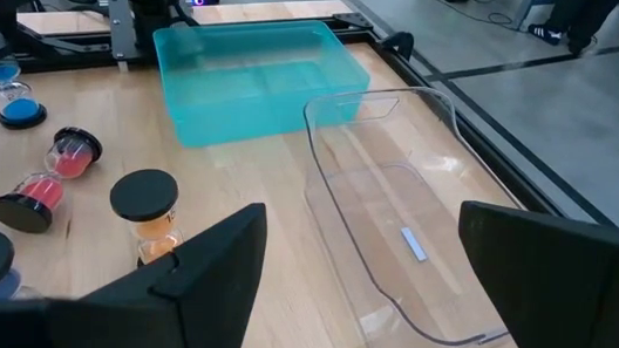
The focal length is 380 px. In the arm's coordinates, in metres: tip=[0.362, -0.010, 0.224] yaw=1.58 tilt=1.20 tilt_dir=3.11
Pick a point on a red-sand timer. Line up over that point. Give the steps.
Red-sand timer: at (47, 184)
Where the gripper would land: below the image
Offset right in the image ~ -0.258 m
Offset up in the image ~ 0.176 m
Image right, in the arm's axes = (cos(yaw), sin(yaw)) = (cos(1.58), sin(1.58)) = (-0.009, 1.000)
Image up, in the arm's axes = (-sin(yaw), cos(yaw)) = (-1.000, -0.009)
Move = offset right * image right + offset up * image up = -0.258 * (-0.009, 1.000) + 0.176 * (-1.000, -0.009) = (-0.174, -0.260) m
Target = tip + move = (0.362, -0.010) + (-0.174, -0.260) = (0.188, -0.270) m
Length of the move = sqrt((-0.174)**2 + (-0.260)**2) = 0.313 m
Lined up before moving (within 0.02 m)? 0.313 >= 0.02, so no
